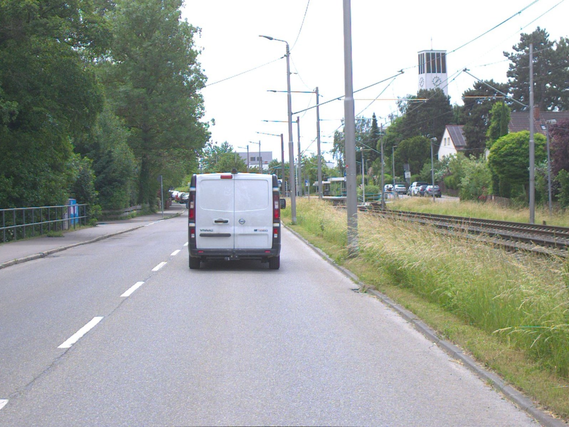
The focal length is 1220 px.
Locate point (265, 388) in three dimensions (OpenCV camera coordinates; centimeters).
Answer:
(-15, 137, 958)

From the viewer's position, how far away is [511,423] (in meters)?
8.33

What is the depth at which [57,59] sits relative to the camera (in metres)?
50.9

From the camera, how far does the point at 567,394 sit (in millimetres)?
8941

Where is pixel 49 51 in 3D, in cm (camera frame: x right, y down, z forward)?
(-964, -661, 4986)

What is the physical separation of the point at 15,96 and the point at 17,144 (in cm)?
280

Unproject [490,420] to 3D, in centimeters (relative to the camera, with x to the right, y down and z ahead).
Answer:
(141, 140, 836)

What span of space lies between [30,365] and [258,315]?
15.7 ft

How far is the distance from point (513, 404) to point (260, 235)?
47.4 feet

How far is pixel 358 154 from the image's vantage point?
25.9m

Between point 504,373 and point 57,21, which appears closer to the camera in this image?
point 504,373

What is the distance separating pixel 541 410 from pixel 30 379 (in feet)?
13.8

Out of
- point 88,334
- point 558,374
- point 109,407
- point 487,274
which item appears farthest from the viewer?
point 487,274

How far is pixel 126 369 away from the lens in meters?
10.8

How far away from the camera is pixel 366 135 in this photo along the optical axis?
26.1 meters

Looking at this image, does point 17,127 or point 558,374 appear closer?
point 558,374

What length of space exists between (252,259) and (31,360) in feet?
39.7

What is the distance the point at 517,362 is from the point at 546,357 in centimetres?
31

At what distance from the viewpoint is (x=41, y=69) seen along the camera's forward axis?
45713mm

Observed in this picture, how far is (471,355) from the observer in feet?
37.9

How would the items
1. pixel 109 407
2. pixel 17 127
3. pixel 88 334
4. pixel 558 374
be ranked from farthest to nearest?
pixel 17 127, pixel 88 334, pixel 558 374, pixel 109 407

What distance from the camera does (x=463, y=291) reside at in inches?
546

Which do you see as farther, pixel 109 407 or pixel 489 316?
pixel 489 316
